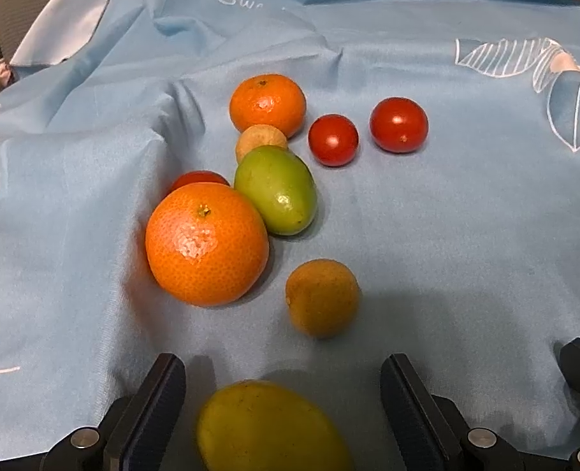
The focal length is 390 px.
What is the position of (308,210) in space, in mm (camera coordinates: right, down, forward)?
(7, -10, 152)

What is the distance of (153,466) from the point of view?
78mm

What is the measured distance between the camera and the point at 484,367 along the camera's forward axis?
0.12 metres

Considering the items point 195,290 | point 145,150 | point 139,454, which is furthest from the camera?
point 145,150

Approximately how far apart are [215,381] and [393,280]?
7.6 cm

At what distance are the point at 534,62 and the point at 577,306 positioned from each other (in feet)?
0.65

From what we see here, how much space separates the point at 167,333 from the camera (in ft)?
0.43

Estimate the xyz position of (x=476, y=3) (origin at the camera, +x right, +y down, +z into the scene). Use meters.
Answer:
(0.241, -0.305, 0.405)

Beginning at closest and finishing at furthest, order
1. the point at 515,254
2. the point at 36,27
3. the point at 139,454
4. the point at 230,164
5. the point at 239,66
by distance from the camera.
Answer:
the point at 139,454
the point at 515,254
the point at 230,164
the point at 239,66
the point at 36,27

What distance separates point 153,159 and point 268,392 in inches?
4.73

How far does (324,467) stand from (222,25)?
40.3 centimetres

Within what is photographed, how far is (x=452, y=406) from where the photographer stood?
3.32 inches

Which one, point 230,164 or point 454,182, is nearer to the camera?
point 454,182

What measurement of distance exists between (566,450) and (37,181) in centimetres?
28.6

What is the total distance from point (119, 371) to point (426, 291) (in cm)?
10.9

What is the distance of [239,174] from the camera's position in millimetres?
160

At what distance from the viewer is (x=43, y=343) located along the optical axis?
5.41 inches

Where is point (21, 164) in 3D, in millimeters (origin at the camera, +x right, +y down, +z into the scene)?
(-174, -49, 210)

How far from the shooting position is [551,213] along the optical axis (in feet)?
0.53

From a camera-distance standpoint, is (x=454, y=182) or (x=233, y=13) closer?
(x=454, y=182)

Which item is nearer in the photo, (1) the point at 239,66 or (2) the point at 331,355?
(2) the point at 331,355

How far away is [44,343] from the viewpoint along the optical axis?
0.450 ft

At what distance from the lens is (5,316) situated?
148mm
